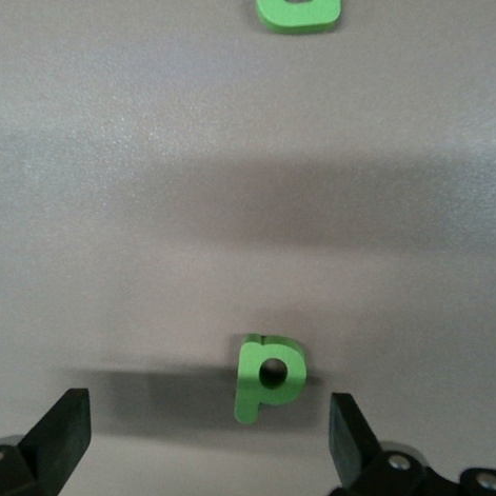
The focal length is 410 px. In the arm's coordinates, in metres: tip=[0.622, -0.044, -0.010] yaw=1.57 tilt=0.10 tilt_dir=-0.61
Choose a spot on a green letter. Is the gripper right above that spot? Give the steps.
Green letter: at (257, 390)
Going straight down, the gripper lands at: (210, 411)
Error right in the image ~ 0.019 m
Error up in the image ~ 0.018 m
Image right, in the arm's axes = (cos(yaw), sin(yaw)) = (cos(1.57), sin(1.57)) = (0.001, 1.000)
Image up, in the arm's axes = (-sin(yaw), cos(yaw)) = (-1.000, 0.001)
Move = error right * image right + error up * image up = 0.019 * (0.001, 1.000) + 0.018 * (-1.000, 0.001) = (-0.018, 0.019) m
Goal = tip + move = (0.622, -0.044) + (-0.018, 0.019) = (0.604, -0.025) m
Distance to move = sqrt((-0.018)**2 + 0.019**2) = 0.026 m
Lined up (within 0.02 m)? 0.026 >= 0.02, so no
